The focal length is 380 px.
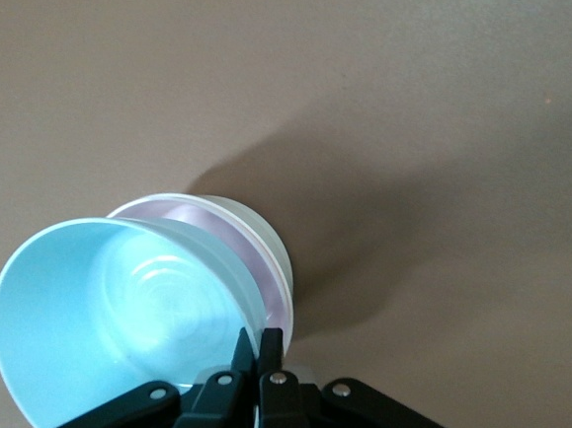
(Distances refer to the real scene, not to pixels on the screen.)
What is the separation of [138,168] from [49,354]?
109 millimetres

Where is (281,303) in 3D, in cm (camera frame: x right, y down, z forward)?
(-0.2, 4.4, 18.7)

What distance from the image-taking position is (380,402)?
104 millimetres

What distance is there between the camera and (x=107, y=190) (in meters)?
0.237

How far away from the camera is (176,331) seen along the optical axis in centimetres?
19.6

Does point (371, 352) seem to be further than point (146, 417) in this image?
Yes

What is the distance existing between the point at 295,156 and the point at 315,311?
0.092 metres

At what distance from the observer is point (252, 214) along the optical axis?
216 millimetres

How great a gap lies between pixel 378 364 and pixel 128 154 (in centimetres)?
19.5

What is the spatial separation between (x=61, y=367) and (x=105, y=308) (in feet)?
0.102

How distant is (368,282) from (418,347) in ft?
0.156

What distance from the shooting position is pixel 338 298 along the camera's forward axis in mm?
223

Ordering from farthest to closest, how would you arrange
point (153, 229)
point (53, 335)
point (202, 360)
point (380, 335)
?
point (380, 335), point (202, 360), point (53, 335), point (153, 229)

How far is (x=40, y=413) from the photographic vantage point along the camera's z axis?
0.163m

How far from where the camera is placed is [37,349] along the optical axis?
16.7 cm

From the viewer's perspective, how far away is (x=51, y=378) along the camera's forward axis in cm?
17.0

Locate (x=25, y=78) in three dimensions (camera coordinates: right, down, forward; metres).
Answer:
(-0.159, -0.083, 0.231)

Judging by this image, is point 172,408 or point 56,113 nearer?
point 172,408

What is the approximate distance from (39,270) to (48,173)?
108mm

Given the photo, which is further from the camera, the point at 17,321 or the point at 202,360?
the point at 202,360

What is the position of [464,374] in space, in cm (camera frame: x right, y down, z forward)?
(10.1, 9.1, 21.5)

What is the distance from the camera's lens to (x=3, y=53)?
231 mm

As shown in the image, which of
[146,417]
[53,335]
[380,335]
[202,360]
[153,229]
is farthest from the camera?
[380,335]
